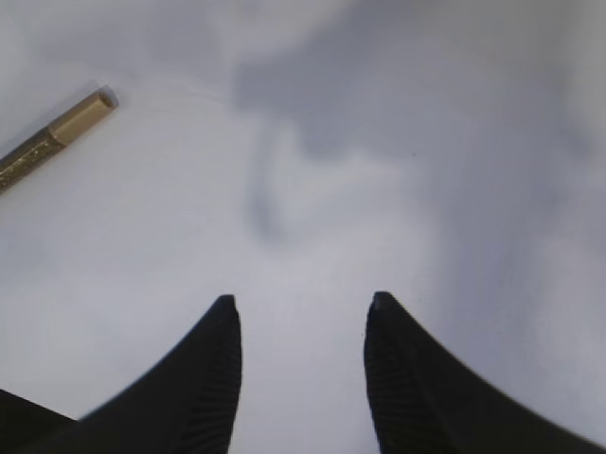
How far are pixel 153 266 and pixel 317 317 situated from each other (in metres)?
0.096

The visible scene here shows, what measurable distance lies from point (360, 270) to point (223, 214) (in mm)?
80

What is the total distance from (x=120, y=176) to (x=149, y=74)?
0.057 meters

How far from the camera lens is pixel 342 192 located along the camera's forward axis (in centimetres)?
24.4

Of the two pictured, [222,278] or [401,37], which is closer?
[401,37]

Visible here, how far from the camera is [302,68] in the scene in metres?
0.235

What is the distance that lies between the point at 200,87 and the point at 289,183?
0.067 metres

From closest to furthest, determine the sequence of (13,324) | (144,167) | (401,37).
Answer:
(401,37), (144,167), (13,324)

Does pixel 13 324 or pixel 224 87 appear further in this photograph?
pixel 13 324

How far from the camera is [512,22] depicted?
222mm

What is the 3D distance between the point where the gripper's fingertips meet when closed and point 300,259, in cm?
13.1

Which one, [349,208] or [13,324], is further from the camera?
[13,324]

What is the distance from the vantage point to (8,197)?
26.2 cm

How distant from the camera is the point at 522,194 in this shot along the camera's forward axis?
0.235 meters

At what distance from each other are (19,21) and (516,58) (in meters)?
0.253

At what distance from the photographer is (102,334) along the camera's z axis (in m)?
0.270

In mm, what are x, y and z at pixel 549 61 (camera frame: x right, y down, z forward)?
(117, -70, 224)

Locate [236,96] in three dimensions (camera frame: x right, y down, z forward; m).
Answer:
(-0.036, -0.058, 0.240)

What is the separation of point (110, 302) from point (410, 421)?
0.743ft

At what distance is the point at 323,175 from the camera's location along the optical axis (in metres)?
0.243

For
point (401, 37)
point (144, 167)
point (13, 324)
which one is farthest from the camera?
point (13, 324)

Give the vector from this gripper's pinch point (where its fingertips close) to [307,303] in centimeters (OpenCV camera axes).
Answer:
(0.2, 2.7, 13.4)

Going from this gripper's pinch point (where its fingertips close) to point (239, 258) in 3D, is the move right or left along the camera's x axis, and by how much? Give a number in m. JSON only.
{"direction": "left", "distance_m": 0.035}

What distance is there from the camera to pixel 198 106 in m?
0.243

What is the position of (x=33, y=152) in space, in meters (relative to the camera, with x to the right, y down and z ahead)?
(-0.141, -0.029, 0.244)

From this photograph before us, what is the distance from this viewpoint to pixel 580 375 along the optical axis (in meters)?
0.248

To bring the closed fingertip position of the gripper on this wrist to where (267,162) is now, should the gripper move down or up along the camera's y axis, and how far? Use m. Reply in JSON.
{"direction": "up", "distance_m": 0.050}
